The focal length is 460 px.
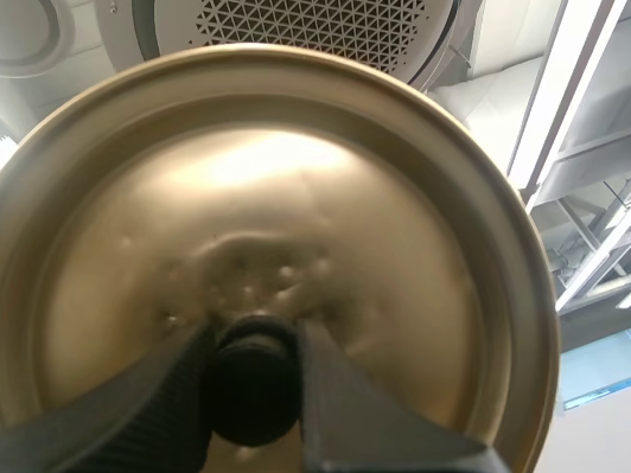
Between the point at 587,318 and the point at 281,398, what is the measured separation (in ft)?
19.661

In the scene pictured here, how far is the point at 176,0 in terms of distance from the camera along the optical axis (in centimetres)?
98.5

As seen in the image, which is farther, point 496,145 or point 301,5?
point 496,145

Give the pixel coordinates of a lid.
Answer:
(254, 204)

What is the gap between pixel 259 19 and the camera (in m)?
1.069

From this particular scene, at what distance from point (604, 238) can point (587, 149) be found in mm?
2384

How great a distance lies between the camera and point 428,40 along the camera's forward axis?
4.178 feet

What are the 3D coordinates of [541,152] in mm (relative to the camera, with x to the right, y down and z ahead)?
(971, -363, 1980)

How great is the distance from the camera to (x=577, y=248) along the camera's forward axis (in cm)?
498.5

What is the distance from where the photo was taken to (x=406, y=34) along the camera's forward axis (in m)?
1.232

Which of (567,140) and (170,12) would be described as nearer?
(170,12)

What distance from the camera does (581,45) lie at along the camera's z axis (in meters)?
1.382

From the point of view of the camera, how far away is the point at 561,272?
16.288 feet

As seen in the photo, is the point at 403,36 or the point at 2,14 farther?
the point at 403,36

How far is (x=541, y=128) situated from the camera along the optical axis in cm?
181.8

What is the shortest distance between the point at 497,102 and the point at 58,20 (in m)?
1.846

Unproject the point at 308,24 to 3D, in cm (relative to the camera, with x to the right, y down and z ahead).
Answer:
(-1.6, -51.7, 111.4)

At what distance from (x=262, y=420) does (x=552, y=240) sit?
5.384 metres
